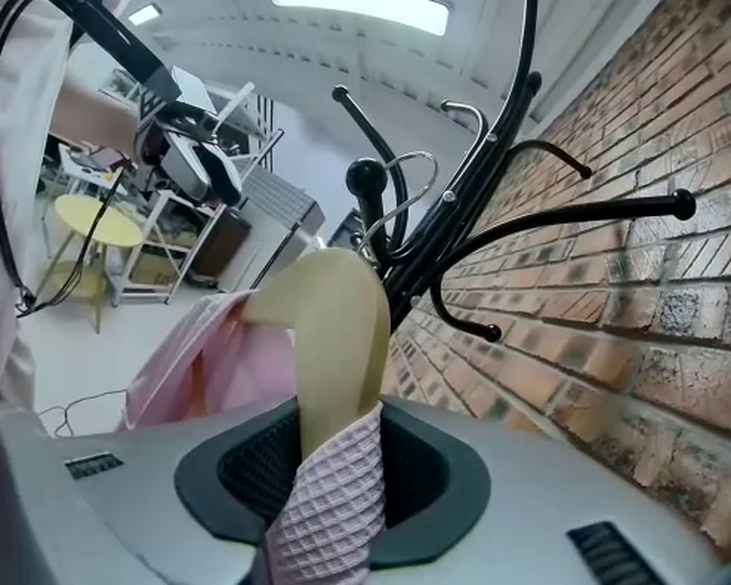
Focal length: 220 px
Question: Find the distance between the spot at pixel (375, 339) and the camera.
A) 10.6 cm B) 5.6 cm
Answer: A

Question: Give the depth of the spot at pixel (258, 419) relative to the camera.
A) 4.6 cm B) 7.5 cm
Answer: B

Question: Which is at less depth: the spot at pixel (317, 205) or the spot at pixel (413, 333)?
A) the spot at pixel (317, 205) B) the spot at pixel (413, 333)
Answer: B

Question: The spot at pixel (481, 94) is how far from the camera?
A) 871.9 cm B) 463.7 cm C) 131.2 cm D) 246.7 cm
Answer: C

